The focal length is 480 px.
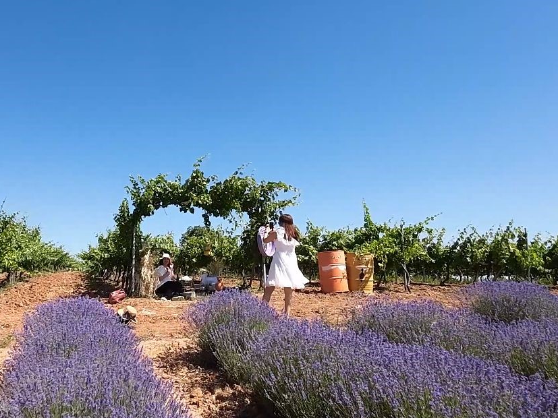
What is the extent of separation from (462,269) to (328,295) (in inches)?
265

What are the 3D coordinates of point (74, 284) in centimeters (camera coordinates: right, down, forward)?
(-461, 173, 1021)

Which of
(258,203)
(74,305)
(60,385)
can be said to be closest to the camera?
(60,385)

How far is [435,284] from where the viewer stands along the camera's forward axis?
14.5 meters

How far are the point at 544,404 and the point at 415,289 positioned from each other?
959 cm

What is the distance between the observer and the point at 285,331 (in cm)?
335

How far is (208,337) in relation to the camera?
4.05 m

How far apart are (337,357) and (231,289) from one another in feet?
9.45

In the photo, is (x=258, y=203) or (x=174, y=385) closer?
(x=174, y=385)

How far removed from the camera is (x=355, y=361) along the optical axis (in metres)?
2.57

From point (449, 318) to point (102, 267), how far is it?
9.19 m

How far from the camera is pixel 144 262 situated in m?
8.83

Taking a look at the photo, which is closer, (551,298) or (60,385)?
(60,385)

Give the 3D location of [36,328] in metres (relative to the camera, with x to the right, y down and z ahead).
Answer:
(-1.91, 0.95, 3.54)

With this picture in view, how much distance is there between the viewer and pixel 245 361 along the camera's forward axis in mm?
3159

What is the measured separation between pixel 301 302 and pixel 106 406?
6099 mm

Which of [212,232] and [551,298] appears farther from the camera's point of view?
[212,232]

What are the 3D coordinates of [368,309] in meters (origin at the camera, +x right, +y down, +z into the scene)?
(0.78, 0.92, 4.59)

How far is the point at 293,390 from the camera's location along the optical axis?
2.51m

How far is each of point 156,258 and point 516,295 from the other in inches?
247

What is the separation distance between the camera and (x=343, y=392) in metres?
2.25

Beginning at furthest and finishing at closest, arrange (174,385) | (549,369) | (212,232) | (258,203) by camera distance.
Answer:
(212,232) > (258,203) > (174,385) > (549,369)

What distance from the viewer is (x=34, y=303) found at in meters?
7.84
